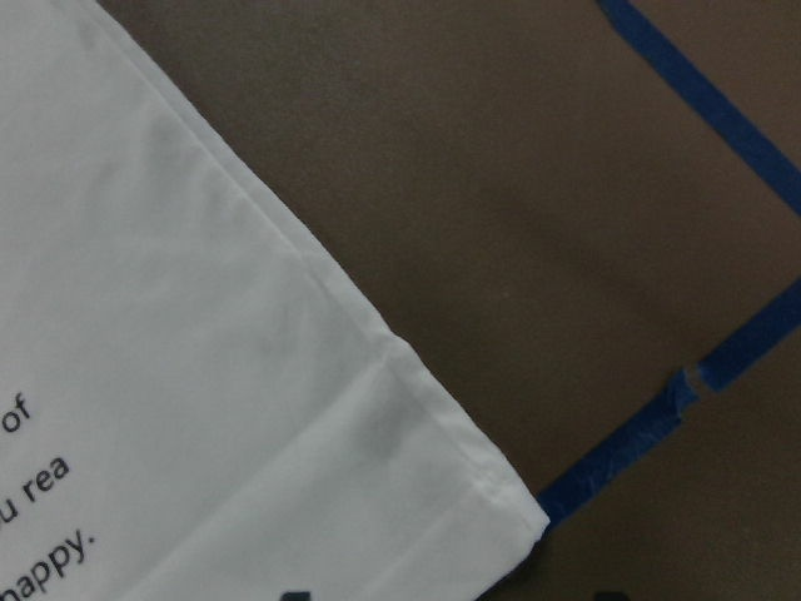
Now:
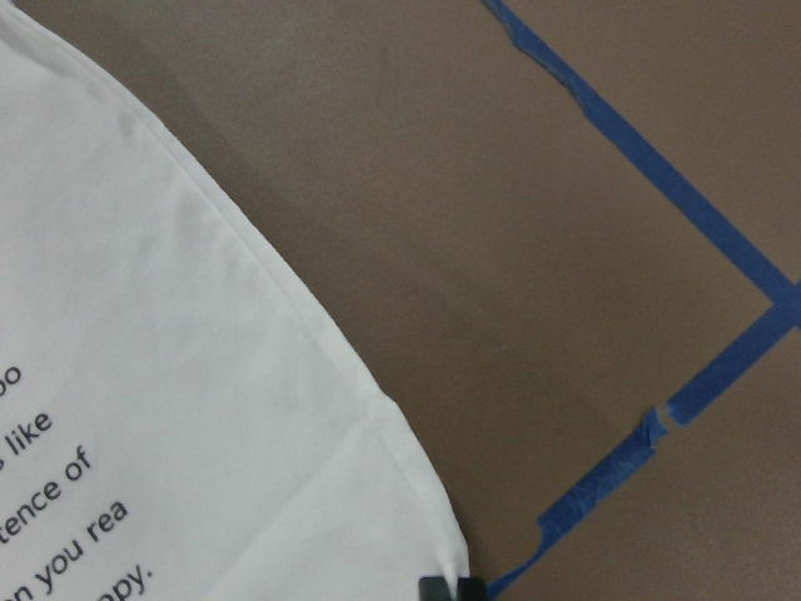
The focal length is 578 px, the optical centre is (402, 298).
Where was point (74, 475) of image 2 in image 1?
[11, 426]
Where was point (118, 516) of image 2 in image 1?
[58, 474]
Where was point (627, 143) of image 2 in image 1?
[661, 58]
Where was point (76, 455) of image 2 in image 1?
[15, 403]
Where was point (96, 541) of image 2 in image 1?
[33, 501]
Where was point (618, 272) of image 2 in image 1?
[645, 209]
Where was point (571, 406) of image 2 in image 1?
[583, 364]
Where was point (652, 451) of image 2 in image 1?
[678, 420]
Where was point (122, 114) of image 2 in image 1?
[82, 24]
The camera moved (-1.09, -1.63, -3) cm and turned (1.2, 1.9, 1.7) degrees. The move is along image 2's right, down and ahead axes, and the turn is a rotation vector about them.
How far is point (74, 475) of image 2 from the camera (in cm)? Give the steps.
In image 1: (11, 426)
Lens distortion: small
With the camera's turn undone = (11, 426) rotated by (-1.2, -1.9, -1.7) degrees = (-15, 454)
Shift in x = -15 - 74 = -89 px
Pixels from centre = -15 - 402 = -417 px
Depth = (focal length * move right - pixels from centre * move ahead) / shift = (578 * (-1.09) - (-417) * (-3)) / (-89) = (-630.02 - 1251) / (-89) = -1881.02 / (-89) = 21.1 cm
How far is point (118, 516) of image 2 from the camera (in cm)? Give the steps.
In image 1: (58, 474)
Lens distortion: small
With the camera's turn undone = (58, 474) rotated by (-1.2, -1.9, -1.7) degrees = (35, 502)
Shift in x = 35 - 118 = -83 px
Pixels from centre = 35 - 402 = -367 px
Depth = (focal length * move right - pixels from centre * move ahead) / shift = (578 * (-1.09) - (-367) * (-3)) / (-83) = (-630.02 - 1101) / (-83) = -1731.02 / (-83) = 20.9 cm
